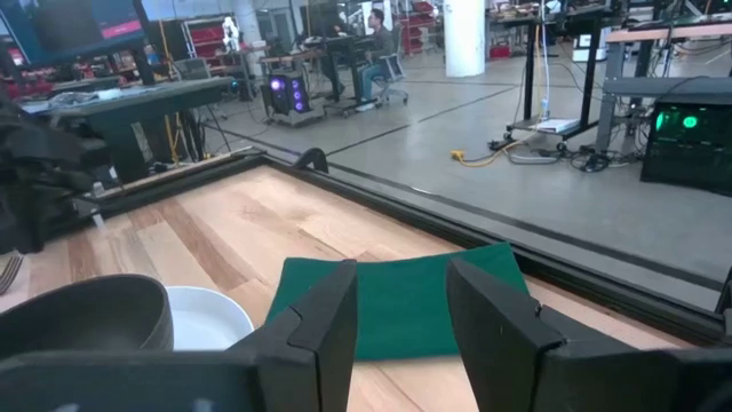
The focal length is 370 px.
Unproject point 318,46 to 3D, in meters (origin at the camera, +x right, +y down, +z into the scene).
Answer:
(-0.579, -1.932, 4.421)

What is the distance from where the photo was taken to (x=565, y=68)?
166.99 inches

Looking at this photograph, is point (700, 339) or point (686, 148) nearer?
point (700, 339)

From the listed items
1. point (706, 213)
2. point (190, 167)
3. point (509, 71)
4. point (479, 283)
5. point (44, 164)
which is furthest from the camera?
point (509, 71)

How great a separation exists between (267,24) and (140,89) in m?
3.887

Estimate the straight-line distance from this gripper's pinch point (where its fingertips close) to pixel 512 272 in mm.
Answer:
248

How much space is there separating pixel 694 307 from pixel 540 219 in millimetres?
1828

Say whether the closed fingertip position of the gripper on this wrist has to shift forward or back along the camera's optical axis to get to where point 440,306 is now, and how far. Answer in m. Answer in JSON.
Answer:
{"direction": "forward", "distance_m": 0.208}

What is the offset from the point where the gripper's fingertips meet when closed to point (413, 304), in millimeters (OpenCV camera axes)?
(30, 66, 214)

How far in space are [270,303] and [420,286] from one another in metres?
0.150

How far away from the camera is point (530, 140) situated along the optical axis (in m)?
3.013

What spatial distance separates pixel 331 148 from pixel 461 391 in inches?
132.19

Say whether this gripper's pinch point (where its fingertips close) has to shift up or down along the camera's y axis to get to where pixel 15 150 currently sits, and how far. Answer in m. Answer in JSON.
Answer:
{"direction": "up", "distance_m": 0.077}

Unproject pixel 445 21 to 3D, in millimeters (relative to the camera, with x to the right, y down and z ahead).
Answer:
(1019, -2418, 4778)

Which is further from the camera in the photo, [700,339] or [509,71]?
[509,71]

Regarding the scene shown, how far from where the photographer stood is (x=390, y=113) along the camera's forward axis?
171.60 inches

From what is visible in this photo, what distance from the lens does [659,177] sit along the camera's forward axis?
7.047 feet

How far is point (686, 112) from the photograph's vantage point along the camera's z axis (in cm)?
197.4

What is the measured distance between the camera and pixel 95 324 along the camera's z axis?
0.303 meters

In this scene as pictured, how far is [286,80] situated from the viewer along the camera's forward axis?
430.3 centimetres

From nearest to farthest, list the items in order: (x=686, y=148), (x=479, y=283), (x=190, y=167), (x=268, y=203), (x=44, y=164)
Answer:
(x=479, y=283)
(x=44, y=164)
(x=268, y=203)
(x=190, y=167)
(x=686, y=148)

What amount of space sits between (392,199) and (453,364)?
27.3 centimetres

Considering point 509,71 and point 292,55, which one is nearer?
point 292,55

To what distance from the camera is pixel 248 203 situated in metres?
0.605

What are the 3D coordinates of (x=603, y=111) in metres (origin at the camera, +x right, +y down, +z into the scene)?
(1.606, -0.653, 2.493)

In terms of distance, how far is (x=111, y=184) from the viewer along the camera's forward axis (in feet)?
2.638

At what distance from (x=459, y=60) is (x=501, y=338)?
529.6 cm
